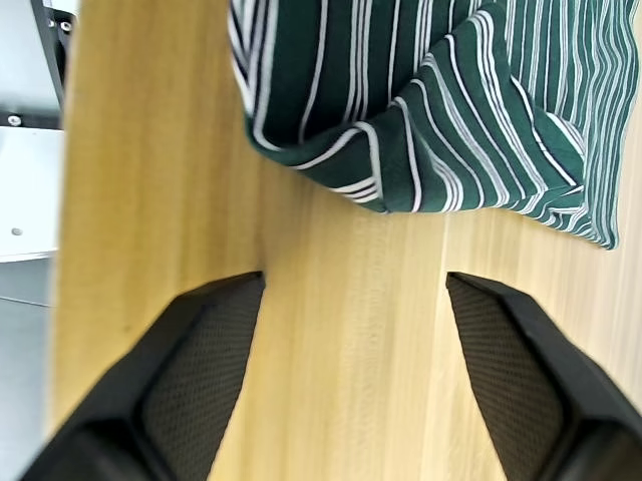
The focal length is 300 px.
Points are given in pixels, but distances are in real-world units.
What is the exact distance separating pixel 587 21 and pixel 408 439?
0.339 metres

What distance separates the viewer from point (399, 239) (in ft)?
0.485

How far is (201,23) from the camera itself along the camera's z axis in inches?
3.54

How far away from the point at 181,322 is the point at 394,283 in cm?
10.8

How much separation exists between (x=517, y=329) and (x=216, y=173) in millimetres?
93

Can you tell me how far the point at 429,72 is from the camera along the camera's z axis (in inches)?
5.05

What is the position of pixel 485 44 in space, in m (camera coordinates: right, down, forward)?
(0.074, -0.097, 0.139)

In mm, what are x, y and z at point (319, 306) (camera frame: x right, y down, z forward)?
(-2, 20, 125)

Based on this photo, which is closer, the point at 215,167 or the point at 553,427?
the point at 553,427

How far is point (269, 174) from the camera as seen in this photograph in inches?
4.19

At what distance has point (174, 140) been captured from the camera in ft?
0.303

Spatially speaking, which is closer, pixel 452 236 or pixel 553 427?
pixel 553 427

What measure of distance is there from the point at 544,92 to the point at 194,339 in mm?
255

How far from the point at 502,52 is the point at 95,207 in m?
0.186

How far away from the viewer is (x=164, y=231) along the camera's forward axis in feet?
0.308

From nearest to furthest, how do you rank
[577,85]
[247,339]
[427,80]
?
[247,339] → [427,80] → [577,85]

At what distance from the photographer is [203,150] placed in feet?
0.315

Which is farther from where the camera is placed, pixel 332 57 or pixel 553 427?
pixel 332 57

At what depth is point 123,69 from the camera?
0.084 metres

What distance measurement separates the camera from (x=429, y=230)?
0.160m

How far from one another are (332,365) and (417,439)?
8.7 centimetres

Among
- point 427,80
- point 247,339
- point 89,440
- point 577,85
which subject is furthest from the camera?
point 577,85

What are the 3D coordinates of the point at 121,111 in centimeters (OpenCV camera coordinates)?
(-5.7, -4.1, 8.6)
